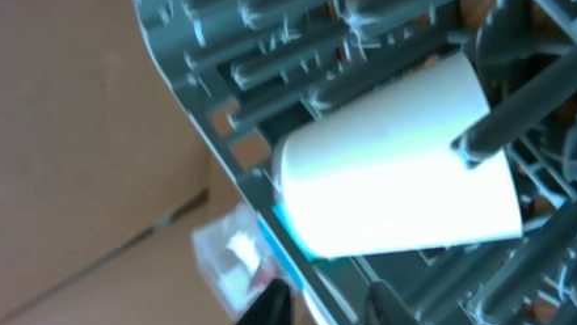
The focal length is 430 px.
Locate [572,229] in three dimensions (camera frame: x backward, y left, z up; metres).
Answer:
(-0.174, -0.123, -0.029)

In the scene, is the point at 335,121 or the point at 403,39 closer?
the point at 335,121

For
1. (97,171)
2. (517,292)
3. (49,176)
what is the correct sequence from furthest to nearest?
(97,171)
(49,176)
(517,292)

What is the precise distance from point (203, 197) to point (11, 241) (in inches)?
25.64

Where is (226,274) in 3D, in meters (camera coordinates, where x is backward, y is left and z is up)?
(-0.964, 0.135, -0.246)

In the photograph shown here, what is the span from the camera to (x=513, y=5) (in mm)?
162

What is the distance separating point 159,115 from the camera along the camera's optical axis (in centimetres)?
59.5

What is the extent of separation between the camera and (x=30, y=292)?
91.6cm

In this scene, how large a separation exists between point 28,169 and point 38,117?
99 millimetres

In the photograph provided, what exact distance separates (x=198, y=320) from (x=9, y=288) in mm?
500

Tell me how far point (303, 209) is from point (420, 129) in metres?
0.055

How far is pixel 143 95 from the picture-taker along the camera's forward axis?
527 millimetres

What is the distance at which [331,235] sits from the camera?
0.554 ft

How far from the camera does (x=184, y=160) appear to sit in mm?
820

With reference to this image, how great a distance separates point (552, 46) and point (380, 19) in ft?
0.269

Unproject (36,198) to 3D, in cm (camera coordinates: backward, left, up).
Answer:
(-57.9, 32.4, -4.6)

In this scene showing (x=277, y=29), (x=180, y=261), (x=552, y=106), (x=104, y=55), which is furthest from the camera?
(x=180, y=261)

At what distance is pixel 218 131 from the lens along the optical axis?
0.341 meters

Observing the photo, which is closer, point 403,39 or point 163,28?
point 403,39

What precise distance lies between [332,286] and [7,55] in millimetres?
312

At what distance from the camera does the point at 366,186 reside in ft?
0.502

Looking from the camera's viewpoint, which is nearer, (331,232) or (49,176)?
(331,232)

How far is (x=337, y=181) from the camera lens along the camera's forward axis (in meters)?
0.158
